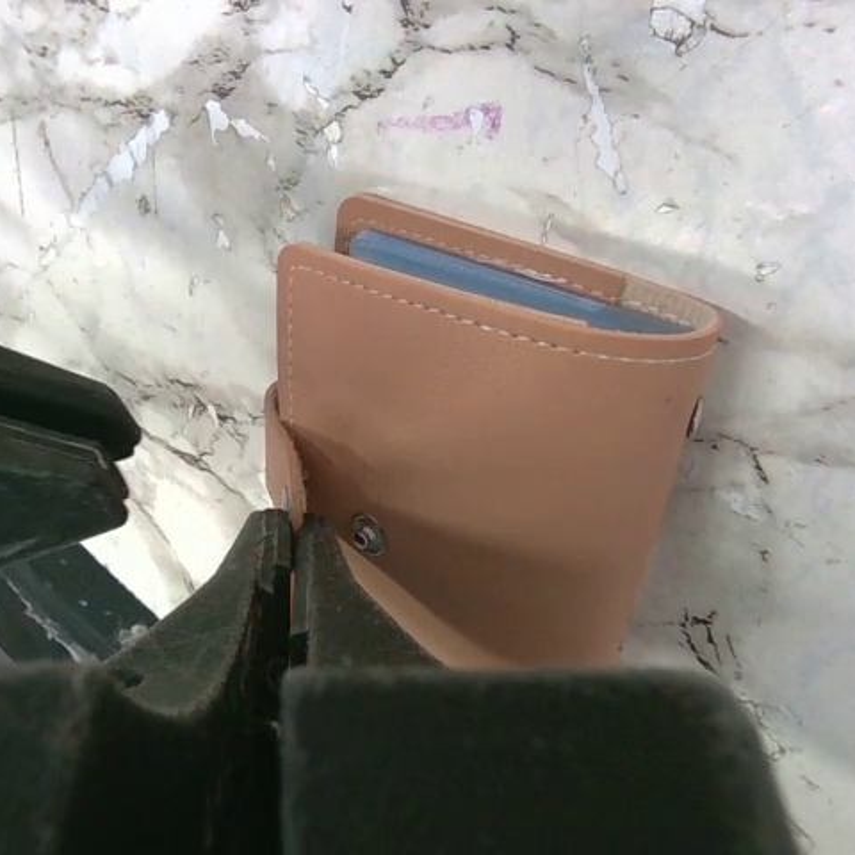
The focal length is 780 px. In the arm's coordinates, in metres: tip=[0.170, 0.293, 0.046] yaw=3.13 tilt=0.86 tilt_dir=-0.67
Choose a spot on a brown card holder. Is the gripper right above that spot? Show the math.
Brown card holder: pixel (480, 419)
Where the gripper would land: (404, 474)
Error right in the image ≈ 0.033 m
Error up in the image ≈ 0.027 m
Image right, in the arm's axes = (cos(yaw), sin(yaw)) = (cos(3.13), sin(3.13)) = (-1.000, 0.012)
Image up, in the arm's axes = (-sin(yaw), cos(yaw)) = (-0.012, -1.000)
Move = error right × image right + error up × image up = 0.033 × (-1.000, 0.012) + 0.027 × (-0.012, -1.000) = (-0.033, -0.027) m
Goal = tip + move = (0.170, 0.293) + (-0.033, -0.027) = (0.137, 0.266) m
Distance to move = √((-0.033)² + (-0.027)²) = 0.043 m
Lined up (within 0.02 m)? 0.043 ≥ 0.02, so no
